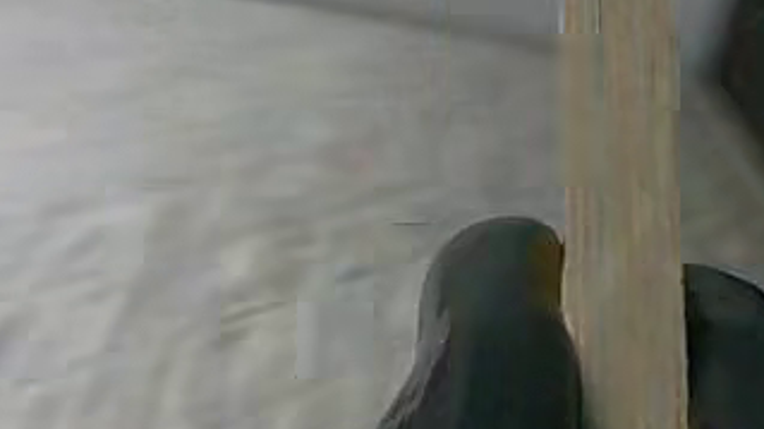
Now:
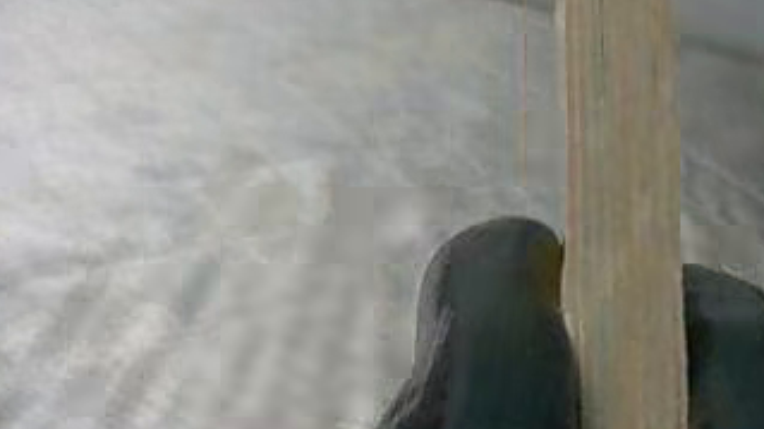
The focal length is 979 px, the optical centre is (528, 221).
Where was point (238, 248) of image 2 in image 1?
[52, 302]
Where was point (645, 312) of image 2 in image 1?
moved
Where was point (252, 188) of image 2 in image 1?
[74, 235]
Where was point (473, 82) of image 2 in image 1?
[327, 105]
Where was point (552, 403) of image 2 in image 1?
on the gripper
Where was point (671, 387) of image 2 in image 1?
on the gripper
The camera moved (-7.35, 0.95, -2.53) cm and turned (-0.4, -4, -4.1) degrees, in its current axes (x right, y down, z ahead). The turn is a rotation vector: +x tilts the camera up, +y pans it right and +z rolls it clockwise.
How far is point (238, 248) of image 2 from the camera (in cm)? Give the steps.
Same point in image 1: (52, 302)
Lens distortion: small
With the camera's turn undone = (52, 302) rotated by (0.4, 4, 4.1) degrees = (130, 262)
Parallax in x = 130 - 238 = -108 px
Pixels from centre = 130 - 528 = -398 px
Depth = (focal length * move right - pixels from centre * move ahead) / parallax = (979 * (-7.35) - (-398) * (-2.53)) / (-108) = (-7195.65 - 1006.94) / (-108) = -8202.59 / (-108) = 75.9 cm
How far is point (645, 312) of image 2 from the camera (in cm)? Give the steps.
Same point in image 1: it moved, so can't triangulate
Depth by eye: about 7.0 cm
